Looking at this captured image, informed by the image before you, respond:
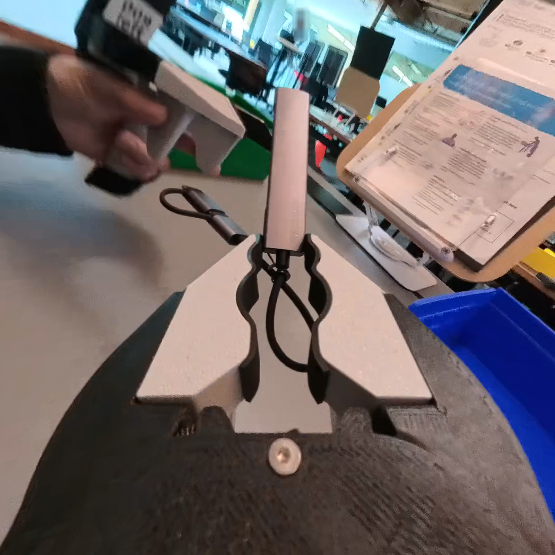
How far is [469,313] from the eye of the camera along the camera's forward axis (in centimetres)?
39.7

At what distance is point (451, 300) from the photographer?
29.5 centimetres

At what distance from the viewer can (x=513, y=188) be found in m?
0.407

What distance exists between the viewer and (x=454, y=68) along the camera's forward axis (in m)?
0.468

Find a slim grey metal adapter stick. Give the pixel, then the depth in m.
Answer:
(288, 166), 0.149 m

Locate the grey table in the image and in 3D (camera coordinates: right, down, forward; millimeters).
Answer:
[41, 289], at (-172, 7, 210)

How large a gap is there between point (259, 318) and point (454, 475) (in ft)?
0.807

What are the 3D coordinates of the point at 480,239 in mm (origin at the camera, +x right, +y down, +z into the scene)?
(308, -60, 411)

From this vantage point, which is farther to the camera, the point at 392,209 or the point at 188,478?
the point at 392,209

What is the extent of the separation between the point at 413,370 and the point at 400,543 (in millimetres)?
35

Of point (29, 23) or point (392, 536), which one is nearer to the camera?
point (392, 536)

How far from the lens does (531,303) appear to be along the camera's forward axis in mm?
1388

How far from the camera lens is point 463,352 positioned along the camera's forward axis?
42.8 centimetres

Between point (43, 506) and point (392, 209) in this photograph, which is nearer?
point (43, 506)

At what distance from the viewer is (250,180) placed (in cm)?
54.1

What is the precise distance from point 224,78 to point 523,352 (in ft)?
13.837

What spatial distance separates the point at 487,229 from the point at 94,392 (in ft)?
1.668

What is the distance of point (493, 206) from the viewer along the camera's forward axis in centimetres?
41.3

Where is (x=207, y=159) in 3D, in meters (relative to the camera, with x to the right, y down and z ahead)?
(-0.059, -0.101, 0.232)
